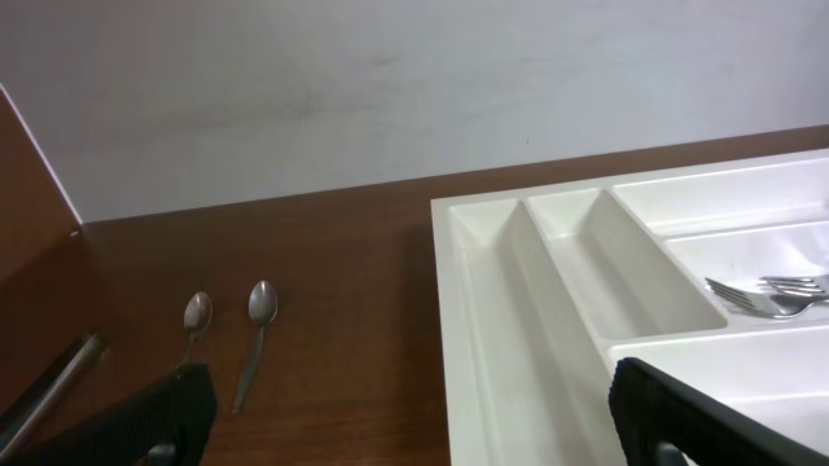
Question: gripper close to the forks at column 771, row 295: should it move right or left to line up?
Answer: right

Question: which direction does the forks at column 771, row 295 need to be dragged to reach the container at column 518, row 298, right or left?
Answer: left

